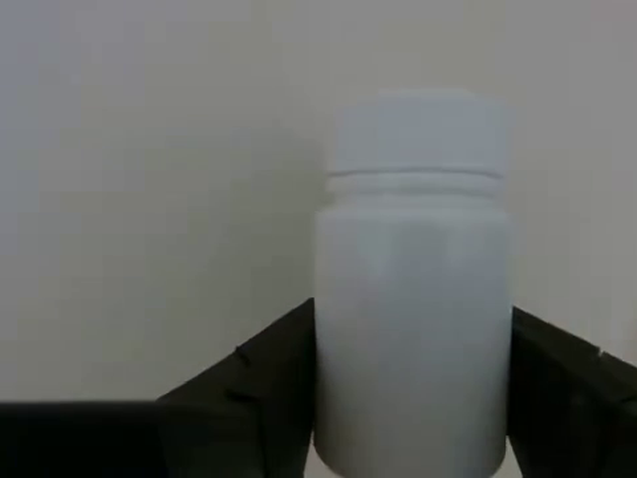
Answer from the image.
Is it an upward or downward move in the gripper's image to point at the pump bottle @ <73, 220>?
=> Not in this picture.
